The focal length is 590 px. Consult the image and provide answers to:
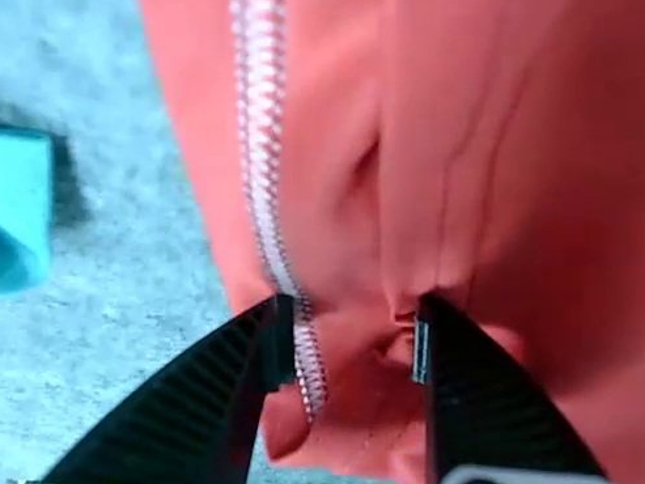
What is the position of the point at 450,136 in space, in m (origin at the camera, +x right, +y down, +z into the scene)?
(0.019, -0.015, 0.087)

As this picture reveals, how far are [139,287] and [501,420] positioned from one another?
80 millimetres

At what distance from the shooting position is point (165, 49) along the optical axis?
0.273 feet

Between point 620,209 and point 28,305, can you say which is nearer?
point 620,209

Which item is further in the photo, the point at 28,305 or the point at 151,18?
the point at 28,305

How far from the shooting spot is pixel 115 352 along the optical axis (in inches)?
6.06

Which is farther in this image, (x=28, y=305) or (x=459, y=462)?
(x=28, y=305)

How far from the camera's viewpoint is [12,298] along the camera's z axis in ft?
0.459

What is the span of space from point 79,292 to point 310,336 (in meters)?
0.054

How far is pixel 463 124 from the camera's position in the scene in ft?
0.281

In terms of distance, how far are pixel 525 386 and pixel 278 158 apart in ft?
0.175

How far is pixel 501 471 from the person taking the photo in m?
0.079

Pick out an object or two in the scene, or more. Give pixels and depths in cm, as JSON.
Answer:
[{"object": "red shirt", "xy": [529, 144], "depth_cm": 8.9}]

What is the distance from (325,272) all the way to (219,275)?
0.027m

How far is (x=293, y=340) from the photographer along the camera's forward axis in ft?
0.395

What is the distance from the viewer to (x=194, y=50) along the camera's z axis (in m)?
0.082

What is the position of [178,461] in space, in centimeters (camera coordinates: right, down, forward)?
(-2.1, 3.1, 8.7)

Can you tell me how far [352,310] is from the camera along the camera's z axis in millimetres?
122
